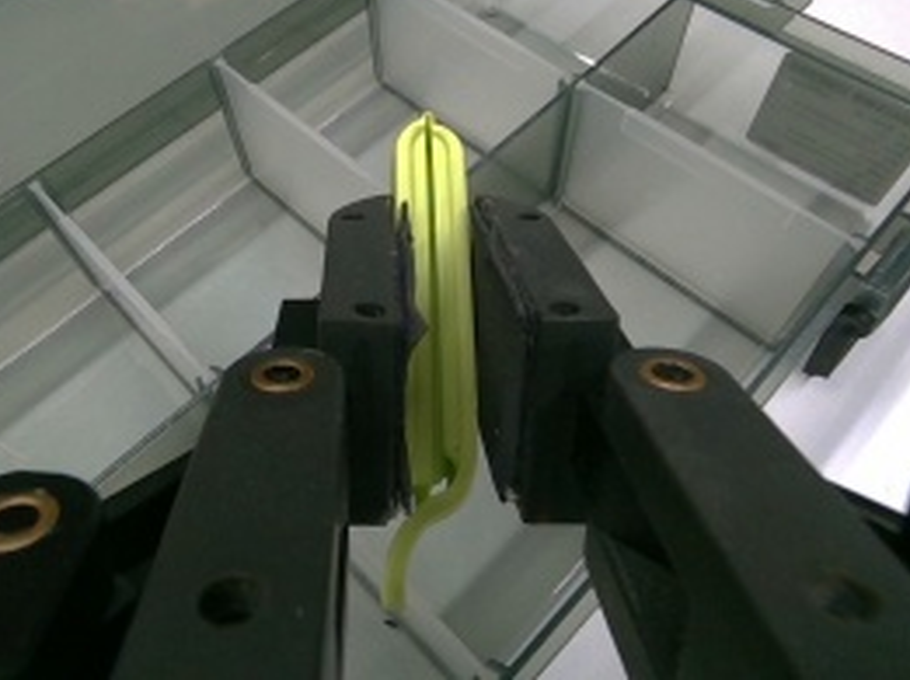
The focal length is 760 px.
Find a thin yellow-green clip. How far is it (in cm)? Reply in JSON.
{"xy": [430, 197], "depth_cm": 9.8}
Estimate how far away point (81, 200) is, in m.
0.165
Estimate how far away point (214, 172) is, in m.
0.199
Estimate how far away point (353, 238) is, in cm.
9.3
